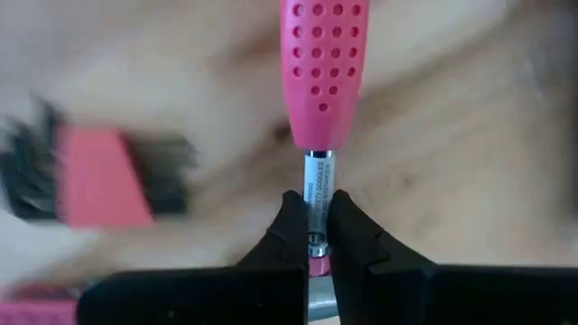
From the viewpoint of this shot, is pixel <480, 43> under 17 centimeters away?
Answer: Yes.
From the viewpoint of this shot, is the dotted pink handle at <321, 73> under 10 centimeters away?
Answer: Yes.
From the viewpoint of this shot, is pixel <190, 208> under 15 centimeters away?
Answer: Yes.
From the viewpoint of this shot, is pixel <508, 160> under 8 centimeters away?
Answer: No.
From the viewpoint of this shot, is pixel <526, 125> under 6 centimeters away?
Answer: No.
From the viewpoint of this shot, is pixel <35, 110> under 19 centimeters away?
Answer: Yes.
